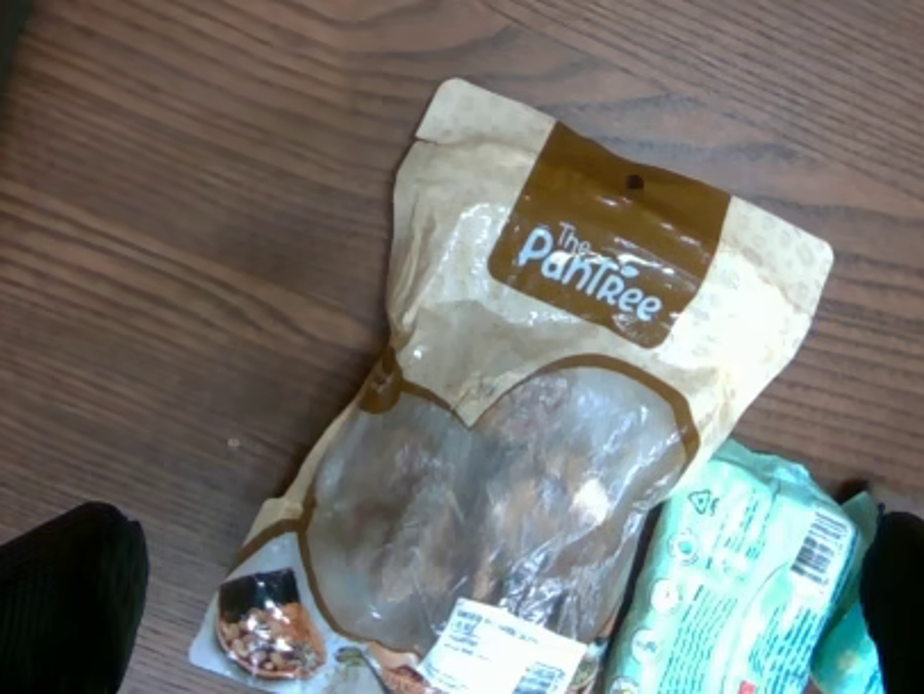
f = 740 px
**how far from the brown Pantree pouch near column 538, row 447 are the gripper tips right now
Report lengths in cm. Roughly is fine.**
15 cm

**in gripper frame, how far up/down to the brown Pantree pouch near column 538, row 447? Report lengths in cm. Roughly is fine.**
down 8 cm

